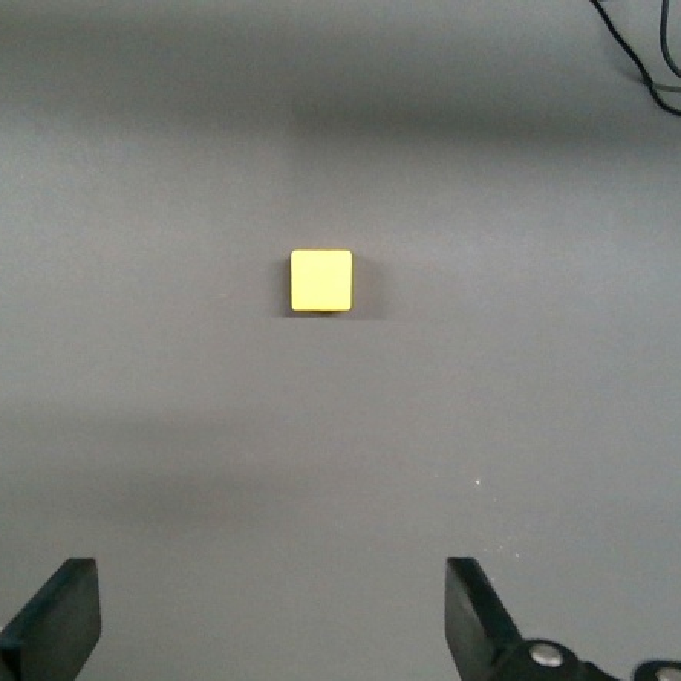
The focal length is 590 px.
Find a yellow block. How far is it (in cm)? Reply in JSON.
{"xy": [320, 271], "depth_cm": 49.7}
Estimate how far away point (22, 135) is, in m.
0.540
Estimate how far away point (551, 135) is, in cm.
51.8
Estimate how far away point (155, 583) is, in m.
0.604
